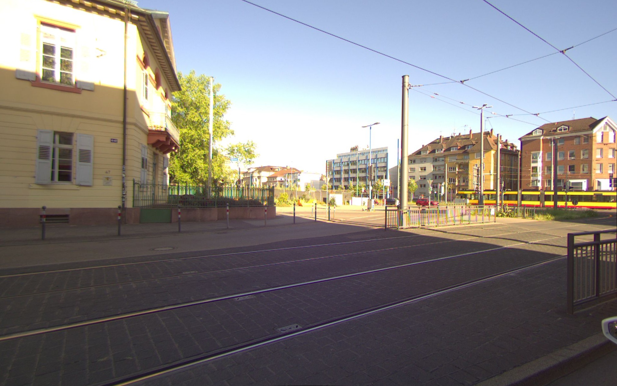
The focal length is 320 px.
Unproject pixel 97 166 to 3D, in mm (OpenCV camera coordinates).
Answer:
(-8964, -1181, 13304)

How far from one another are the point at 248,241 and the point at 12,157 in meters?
10.0

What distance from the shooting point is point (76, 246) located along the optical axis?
8.38 m

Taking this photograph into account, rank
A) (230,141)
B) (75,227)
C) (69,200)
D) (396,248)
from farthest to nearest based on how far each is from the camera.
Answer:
(230,141) > (69,200) > (75,227) > (396,248)

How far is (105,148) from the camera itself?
13.5 meters

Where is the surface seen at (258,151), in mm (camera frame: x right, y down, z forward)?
(-10114, -8146, 61334)

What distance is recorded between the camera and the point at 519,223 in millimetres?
16426

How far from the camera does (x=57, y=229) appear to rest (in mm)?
11237

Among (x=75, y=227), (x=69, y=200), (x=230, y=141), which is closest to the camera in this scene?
(x=75, y=227)

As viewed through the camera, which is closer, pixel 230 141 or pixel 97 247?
pixel 97 247

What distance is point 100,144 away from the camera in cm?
1336

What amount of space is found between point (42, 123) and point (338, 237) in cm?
1220

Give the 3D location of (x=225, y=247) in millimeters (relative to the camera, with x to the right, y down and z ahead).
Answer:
(-2150, 1256, 7994)

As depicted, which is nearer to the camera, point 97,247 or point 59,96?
point 97,247

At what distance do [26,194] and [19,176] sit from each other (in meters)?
0.69

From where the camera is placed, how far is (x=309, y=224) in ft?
49.5

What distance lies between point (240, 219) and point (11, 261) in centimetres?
974

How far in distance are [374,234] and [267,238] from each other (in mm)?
3649

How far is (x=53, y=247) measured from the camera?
27.3 feet

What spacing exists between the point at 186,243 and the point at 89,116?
8.36m

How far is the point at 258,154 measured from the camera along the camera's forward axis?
61.3m

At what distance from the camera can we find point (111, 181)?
44.6 feet

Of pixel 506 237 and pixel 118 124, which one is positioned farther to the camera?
pixel 118 124
